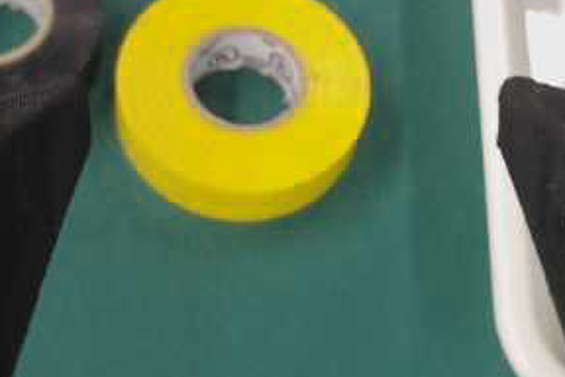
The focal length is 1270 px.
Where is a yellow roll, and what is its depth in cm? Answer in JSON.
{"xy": [228, 171], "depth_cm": 35.2}
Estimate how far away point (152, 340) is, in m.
0.340
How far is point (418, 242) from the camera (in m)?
0.369
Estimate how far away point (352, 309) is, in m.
0.354
